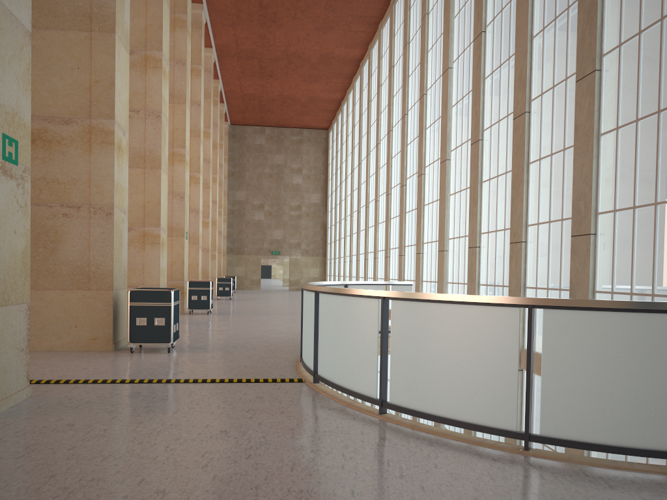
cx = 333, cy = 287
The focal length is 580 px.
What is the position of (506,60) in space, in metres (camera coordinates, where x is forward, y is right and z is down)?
(17.12, 5.14, -6.74)

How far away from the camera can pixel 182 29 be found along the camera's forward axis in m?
26.8

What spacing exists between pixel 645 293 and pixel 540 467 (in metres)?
6.24

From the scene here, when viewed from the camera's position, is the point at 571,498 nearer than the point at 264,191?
Yes

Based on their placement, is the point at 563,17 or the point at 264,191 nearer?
the point at 563,17

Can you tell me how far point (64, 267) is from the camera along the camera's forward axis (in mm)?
13887

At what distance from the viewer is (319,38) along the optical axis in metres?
37.7

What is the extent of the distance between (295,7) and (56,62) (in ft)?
75.1

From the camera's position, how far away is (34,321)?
13.8 meters

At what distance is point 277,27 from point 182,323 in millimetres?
23126

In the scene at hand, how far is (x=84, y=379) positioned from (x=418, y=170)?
62.7ft

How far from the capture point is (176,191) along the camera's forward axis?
88.4 ft

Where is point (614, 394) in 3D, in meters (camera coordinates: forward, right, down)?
(6.17, 3.01, 1.14)

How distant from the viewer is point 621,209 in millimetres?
11569

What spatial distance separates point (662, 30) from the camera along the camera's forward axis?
10.4 meters

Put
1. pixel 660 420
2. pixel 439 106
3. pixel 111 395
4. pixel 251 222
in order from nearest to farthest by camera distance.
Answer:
pixel 660 420 → pixel 111 395 → pixel 439 106 → pixel 251 222

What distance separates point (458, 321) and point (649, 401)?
2.21m

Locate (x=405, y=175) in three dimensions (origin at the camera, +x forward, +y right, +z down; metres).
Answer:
(28.69, 3.58, -5.59)

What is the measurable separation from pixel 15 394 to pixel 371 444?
5325 millimetres

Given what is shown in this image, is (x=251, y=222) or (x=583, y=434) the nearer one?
(x=583, y=434)

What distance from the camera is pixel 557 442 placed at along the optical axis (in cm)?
640

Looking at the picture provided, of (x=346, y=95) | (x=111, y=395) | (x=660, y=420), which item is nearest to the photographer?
(x=660, y=420)

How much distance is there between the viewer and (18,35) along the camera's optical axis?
8.36m
